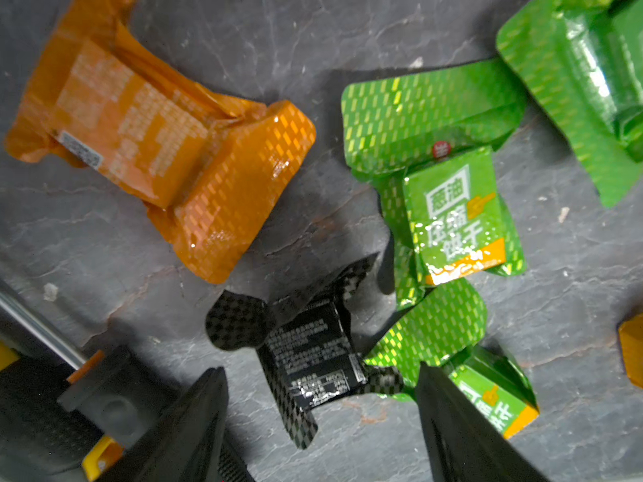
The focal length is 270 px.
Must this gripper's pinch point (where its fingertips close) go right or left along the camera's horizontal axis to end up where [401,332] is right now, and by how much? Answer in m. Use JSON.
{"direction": "right", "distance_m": 0.037}

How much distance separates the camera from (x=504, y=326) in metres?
0.13

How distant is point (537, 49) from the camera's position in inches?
3.50

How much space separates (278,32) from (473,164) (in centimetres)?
8.0

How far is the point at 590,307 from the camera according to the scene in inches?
5.26

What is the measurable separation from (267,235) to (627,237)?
16.1 cm

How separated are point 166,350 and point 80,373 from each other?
0.03 m

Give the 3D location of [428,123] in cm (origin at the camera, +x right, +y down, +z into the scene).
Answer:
(3.9, -4.0, 9.7)

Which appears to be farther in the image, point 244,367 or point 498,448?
point 244,367

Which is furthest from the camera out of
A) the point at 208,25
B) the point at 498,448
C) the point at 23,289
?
the point at 23,289

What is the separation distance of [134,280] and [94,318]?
0.03m

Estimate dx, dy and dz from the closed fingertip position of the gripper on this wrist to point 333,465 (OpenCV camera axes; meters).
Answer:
(0.008, 0.069, 0.056)

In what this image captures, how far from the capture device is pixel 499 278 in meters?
0.13

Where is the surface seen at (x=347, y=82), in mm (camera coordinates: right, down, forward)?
(9, -55, 98)

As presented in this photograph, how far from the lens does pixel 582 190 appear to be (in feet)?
0.38

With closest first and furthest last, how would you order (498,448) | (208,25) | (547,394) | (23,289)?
(498,448)
(208,25)
(23,289)
(547,394)

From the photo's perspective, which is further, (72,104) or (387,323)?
(387,323)

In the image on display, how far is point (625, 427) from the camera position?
15.7 centimetres

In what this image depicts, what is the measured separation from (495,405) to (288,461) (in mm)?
108

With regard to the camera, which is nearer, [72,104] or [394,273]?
[72,104]

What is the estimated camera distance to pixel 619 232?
4.85 inches

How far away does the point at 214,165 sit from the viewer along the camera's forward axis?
9.2 centimetres

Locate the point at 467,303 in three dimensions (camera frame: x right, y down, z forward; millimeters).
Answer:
(62, 25, 117)

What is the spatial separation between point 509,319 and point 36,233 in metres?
0.21

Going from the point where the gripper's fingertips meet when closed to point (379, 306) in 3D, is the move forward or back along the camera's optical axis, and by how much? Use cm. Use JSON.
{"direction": "forward", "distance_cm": 2.9}

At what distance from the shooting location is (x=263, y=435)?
14.3 cm

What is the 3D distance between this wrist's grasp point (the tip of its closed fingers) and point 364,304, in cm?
4.1
